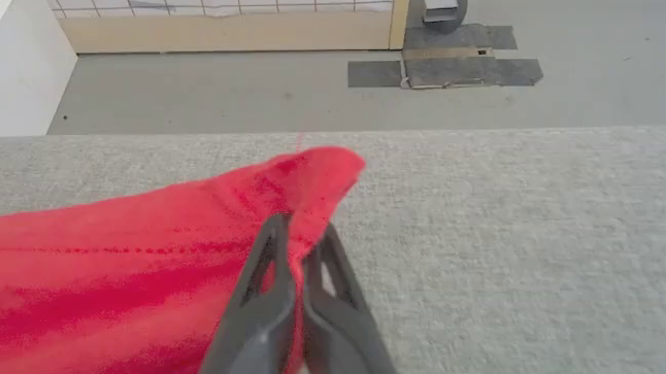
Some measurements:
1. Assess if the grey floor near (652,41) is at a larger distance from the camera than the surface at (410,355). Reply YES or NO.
YES
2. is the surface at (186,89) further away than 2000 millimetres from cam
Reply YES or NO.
NO
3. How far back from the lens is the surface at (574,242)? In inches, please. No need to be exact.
6 inches
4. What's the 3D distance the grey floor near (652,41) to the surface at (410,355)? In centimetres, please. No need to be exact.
76 centimetres
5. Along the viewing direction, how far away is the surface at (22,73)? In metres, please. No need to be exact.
0.60 metres
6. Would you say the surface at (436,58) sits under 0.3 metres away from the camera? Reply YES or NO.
NO
